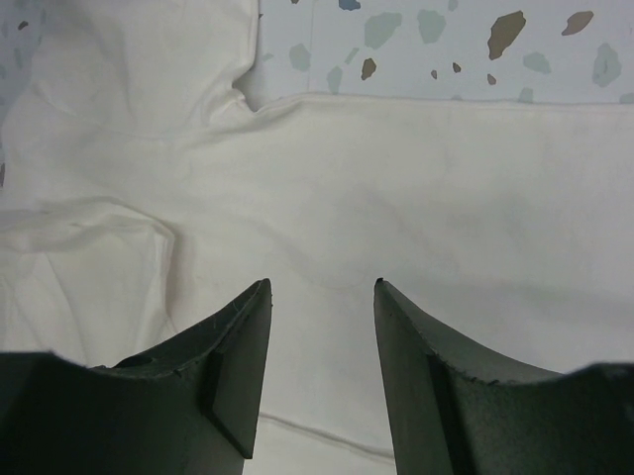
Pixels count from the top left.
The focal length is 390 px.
Query: In terms of distance to the camera, which is greater: the point at <247, 442> or the point at <91, 154>?
Result: the point at <91, 154>
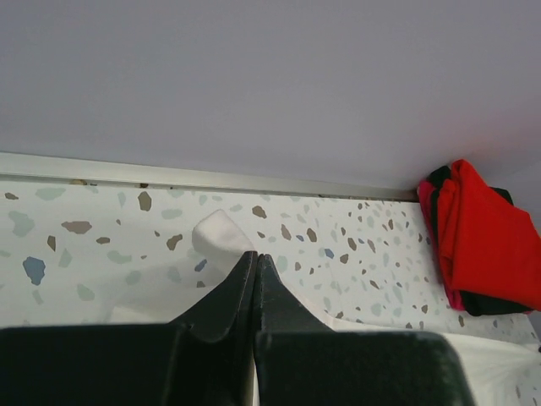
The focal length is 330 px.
Query: In terms of distance to the camera, which is greater: the point at <226, 284> or the point at <288, 161>?
Result: the point at <288, 161>
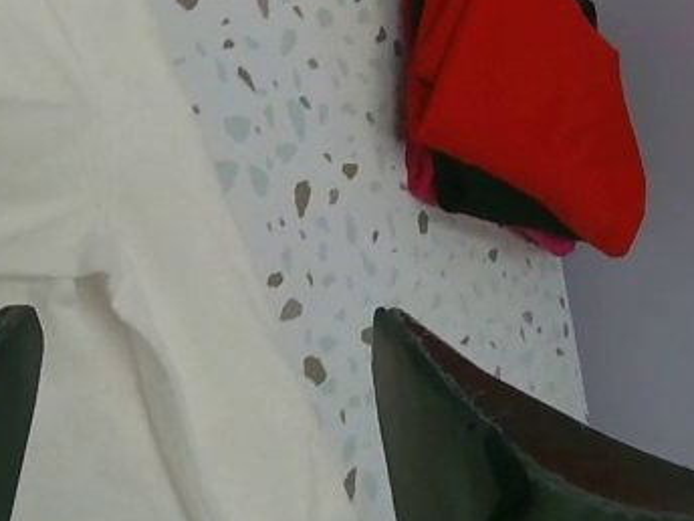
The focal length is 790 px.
Query: In terms of distance to the camera, which is greater: the point at <442, 443> or the point at <626, 162>?
Result: the point at <626, 162>
